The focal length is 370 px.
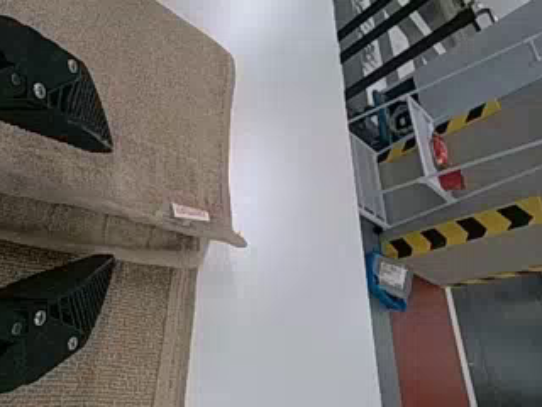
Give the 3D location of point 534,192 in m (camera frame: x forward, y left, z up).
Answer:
(1.764, -1.197, 0.051)

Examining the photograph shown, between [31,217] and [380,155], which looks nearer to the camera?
[31,217]

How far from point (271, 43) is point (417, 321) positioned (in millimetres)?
2201

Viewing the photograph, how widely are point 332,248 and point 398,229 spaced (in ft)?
6.277

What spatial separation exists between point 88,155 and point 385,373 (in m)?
1.936

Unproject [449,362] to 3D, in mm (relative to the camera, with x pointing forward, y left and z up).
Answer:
(2383, -1111, -992)

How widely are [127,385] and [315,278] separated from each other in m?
0.203

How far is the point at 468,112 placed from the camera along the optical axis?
2.145m

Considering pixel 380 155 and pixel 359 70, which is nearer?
pixel 380 155

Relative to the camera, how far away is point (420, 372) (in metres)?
2.080

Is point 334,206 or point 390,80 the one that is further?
point 390,80

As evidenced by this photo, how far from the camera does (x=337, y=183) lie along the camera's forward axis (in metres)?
0.441

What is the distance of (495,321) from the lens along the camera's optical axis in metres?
3.311

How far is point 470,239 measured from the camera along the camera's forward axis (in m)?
1.938

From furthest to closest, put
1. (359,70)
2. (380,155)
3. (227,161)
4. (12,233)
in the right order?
(359,70)
(380,155)
(227,161)
(12,233)

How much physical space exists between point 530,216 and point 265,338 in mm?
1906

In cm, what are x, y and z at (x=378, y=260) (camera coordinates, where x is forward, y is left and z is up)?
(200.0, -56.4, -30.1)

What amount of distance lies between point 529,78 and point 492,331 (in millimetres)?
2108

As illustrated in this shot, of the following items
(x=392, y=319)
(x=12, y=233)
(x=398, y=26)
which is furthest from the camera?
(x=398, y=26)

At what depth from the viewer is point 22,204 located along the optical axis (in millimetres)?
181

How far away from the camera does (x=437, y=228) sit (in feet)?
6.624

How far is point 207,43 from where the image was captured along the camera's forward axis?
33.4cm

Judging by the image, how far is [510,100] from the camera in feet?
6.566
